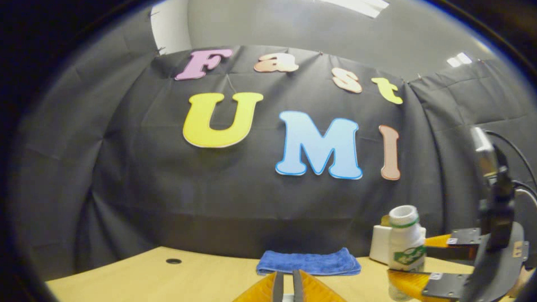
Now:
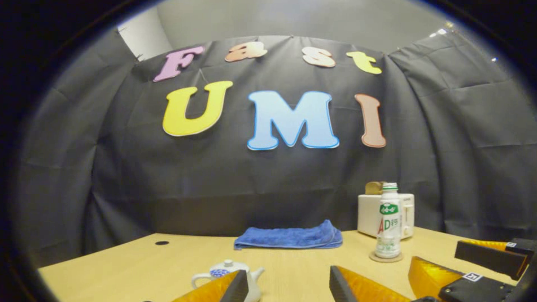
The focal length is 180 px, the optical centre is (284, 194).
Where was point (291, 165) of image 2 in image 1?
[316, 193]
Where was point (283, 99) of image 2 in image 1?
[313, 123]
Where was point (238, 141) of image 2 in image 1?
[265, 161]
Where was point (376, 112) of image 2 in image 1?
[395, 145]
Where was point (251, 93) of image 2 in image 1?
[282, 112]
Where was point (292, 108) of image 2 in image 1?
[322, 134]
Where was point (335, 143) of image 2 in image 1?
[359, 175]
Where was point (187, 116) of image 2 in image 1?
[212, 125]
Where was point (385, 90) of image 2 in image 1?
[404, 122]
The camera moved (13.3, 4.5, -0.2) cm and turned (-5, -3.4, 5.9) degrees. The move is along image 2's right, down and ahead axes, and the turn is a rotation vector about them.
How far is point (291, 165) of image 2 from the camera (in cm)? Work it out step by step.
Match in image 1: (316, 193)
Lens distortion: small
With the camera's turn undone = (316, 193) rotated by (5, 3.4, -5.9) degrees = (326, 173)
Disparity in x = 326 - 291 = 35 px
Pixels from centre = 326 - 284 = 42 px
Depth = (focal length × move right - pixels from centre × move ahead) / disparity = (180 × 13.3 - 42 × (-0.2)) / 35 = (2394 - (-8.4)) / 35 = 2402.4 / 35 = 68.6 cm
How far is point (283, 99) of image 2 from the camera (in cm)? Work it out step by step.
Match in image 1: (313, 123)
Lens distortion: too large to triangulate
Estimated depth ≈ 69.1 cm
